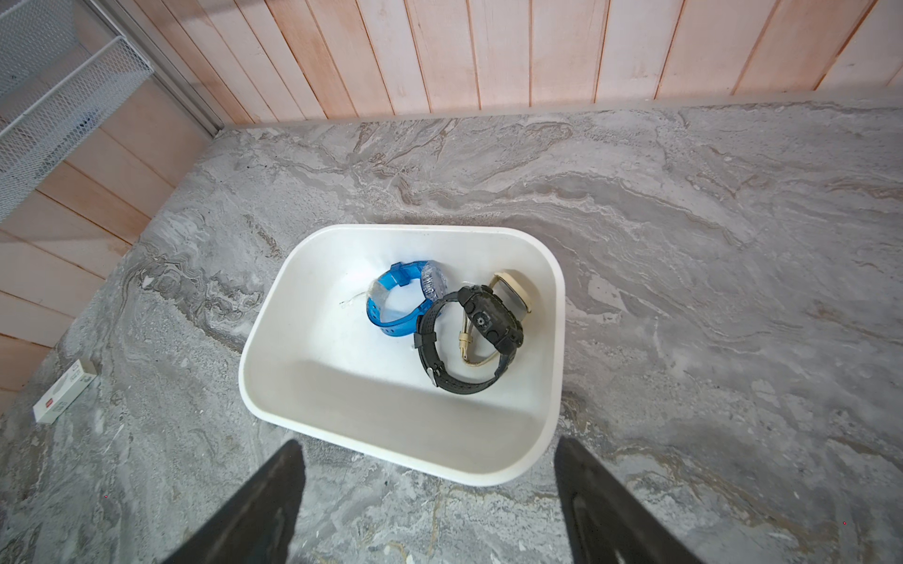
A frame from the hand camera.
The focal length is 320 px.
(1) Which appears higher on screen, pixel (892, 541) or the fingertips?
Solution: the fingertips
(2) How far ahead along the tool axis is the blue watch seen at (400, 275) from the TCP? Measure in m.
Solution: 0.214 metres
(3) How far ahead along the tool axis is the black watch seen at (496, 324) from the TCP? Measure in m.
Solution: 0.122 metres
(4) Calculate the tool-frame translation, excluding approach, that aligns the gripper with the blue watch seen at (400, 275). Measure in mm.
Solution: left 35 millimetres; down 47 millimetres
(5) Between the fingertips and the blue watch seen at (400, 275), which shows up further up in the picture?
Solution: the blue watch seen at (400, 275)
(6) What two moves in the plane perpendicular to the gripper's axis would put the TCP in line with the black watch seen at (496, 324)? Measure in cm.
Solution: right 4.3 centimetres; down 3.7 centimetres
